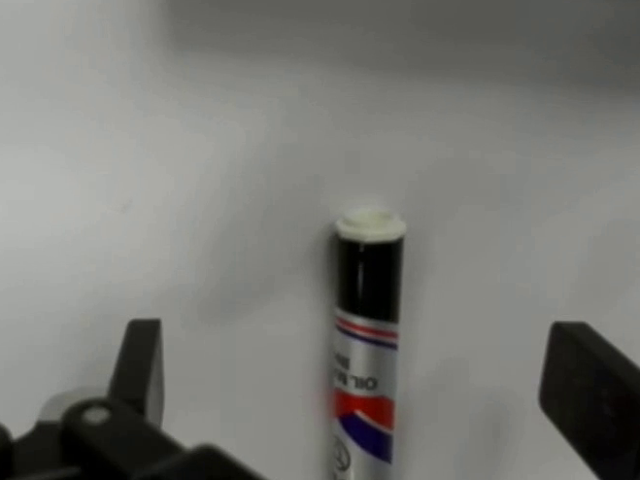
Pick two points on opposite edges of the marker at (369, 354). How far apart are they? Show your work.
Actual size ≈ 1.5 cm
Edge pixels: (334, 353), (397, 355)
Apparent size = sqrt((397 - 334)^2 + (355 - 353)^2) = 63 px
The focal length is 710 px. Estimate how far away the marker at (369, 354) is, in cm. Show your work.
Depth = focal length * actual size / apparent size = 710 * 1.5 / 63 = 16.9 cm
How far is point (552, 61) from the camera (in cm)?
16.5
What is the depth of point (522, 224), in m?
0.179
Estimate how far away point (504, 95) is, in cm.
16.8
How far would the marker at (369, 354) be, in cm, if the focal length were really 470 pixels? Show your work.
Depth = focal length * actual size / apparent size = 470 * 1.5 / 63 = 11.2 cm
